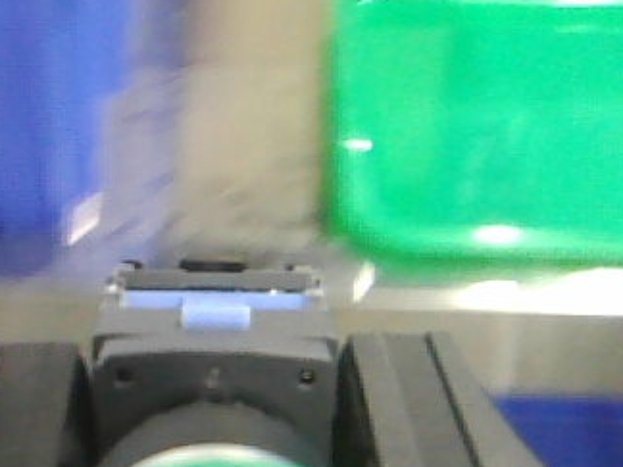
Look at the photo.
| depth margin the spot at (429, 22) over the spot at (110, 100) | 0.125 meters |
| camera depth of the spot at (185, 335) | 0.114 meters |
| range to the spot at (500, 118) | 0.575 meters |
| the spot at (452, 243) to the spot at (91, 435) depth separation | 0.327 meters |
